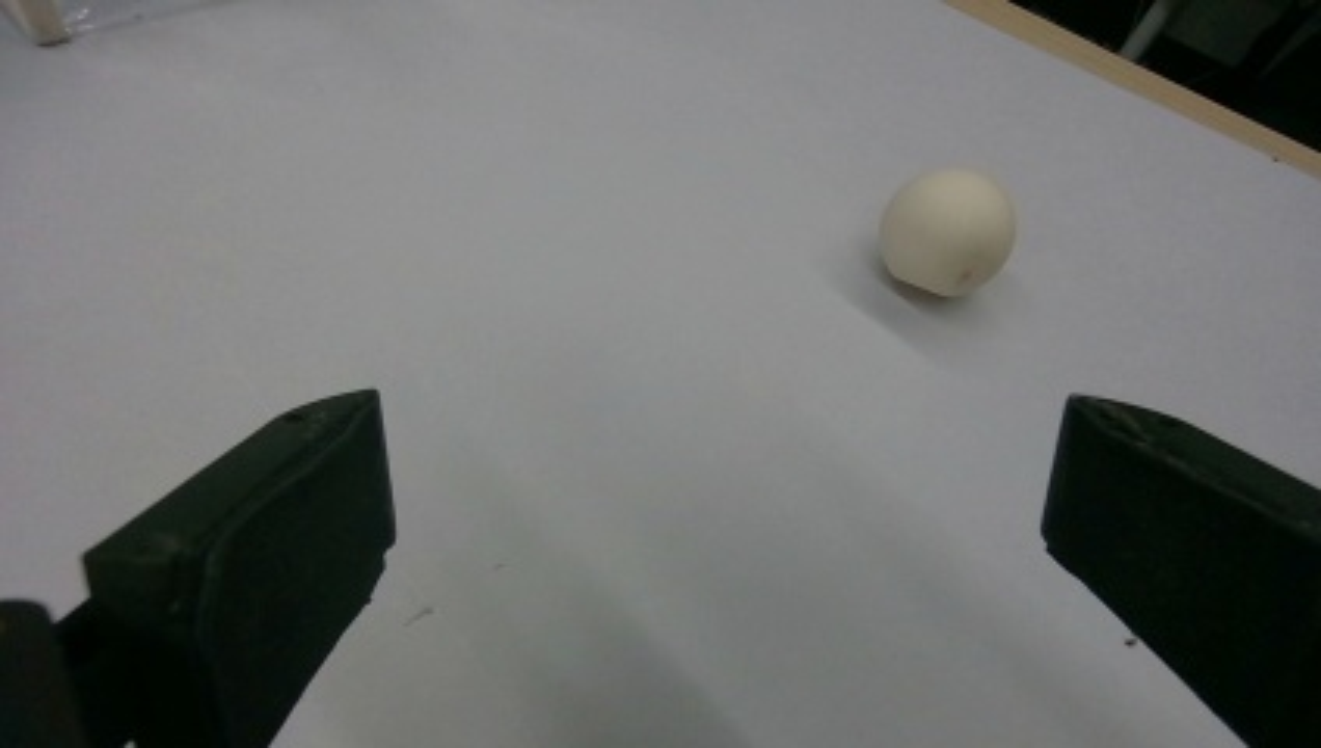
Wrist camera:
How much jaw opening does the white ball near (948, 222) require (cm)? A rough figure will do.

4

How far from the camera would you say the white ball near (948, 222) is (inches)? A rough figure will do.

8

